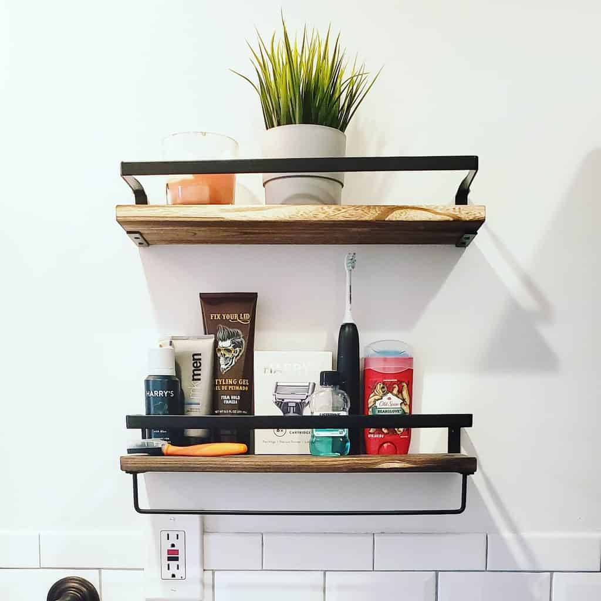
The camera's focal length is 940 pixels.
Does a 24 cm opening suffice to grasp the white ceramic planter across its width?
Yep.
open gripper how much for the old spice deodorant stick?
5.5 cm.
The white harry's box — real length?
12.2 cm.
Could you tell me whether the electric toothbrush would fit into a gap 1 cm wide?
Nope.
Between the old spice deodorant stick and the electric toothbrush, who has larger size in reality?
The electric toothbrush.
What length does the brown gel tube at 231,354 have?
17.8 cm.
